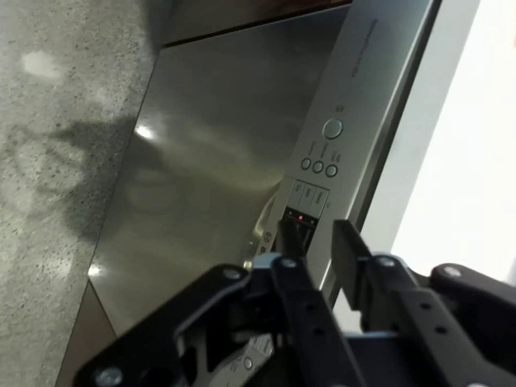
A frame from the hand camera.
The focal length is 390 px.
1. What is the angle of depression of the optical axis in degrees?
53
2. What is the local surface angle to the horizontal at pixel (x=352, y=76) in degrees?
82
